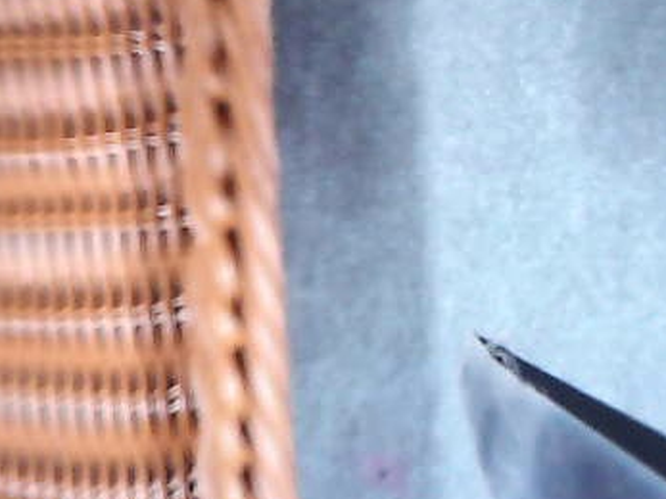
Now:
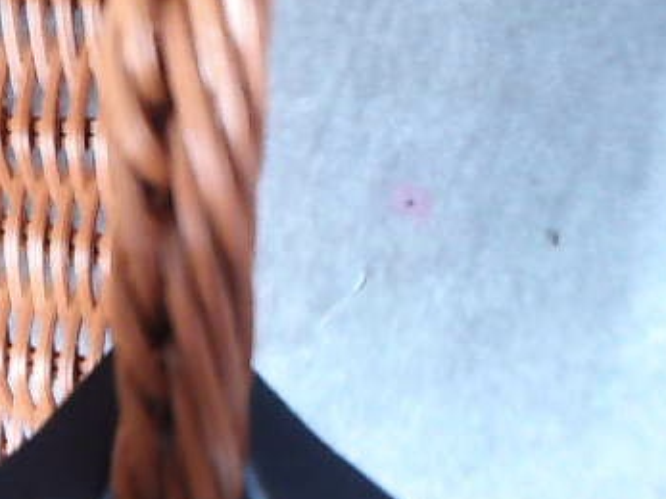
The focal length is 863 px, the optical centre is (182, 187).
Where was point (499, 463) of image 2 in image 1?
out of view
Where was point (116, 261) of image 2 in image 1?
moved
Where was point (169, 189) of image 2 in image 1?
moved
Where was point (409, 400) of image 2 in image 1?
out of view
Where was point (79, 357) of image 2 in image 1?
out of view
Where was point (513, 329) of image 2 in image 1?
out of view
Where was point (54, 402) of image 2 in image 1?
out of view
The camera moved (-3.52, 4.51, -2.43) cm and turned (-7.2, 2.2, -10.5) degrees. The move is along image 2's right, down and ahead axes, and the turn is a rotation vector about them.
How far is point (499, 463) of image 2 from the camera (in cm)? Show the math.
In image 1: out of view, so can't triangulate
Estimated depth ≈ 25.2 cm
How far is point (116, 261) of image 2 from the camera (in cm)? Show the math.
In image 1: it moved, so can't triangulate
Estimated depth ≈ 8.4 cm
